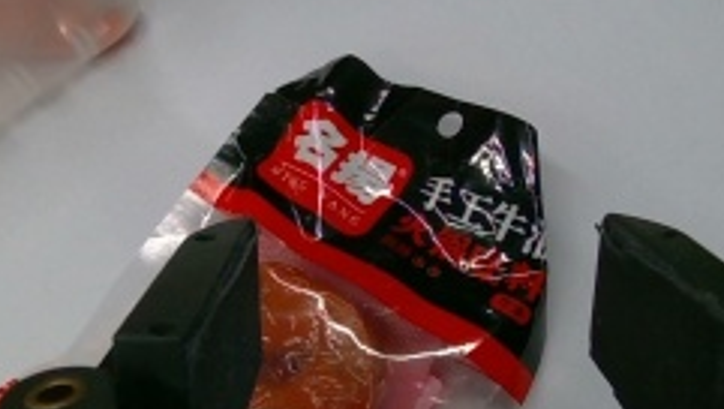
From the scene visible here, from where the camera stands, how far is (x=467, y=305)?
17.0 centimetres

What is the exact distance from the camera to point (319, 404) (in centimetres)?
15.6

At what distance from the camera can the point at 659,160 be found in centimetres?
20.5

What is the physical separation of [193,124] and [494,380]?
136 mm

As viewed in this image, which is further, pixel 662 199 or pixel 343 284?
pixel 662 199

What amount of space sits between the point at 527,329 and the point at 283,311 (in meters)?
0.063

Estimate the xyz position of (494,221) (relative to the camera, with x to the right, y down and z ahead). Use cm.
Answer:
(3.6, 0.5, 18.0)

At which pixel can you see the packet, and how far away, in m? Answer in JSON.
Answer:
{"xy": [383, 308], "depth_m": 0.170}

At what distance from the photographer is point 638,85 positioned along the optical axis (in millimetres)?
221

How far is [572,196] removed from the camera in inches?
7.94

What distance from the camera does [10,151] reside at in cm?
23.3

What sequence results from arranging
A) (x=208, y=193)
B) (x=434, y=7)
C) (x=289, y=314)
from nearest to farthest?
1. (x=289, y=314)
2. (x=208, y=193)
3. (x=434, y=7)

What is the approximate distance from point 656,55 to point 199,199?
0.163 m

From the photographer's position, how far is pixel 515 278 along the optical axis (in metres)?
0.173

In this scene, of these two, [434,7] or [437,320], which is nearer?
[437,320]

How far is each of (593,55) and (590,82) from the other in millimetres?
13

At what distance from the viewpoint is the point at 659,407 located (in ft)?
0.271

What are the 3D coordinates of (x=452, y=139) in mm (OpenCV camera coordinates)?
(27, -19, 193)
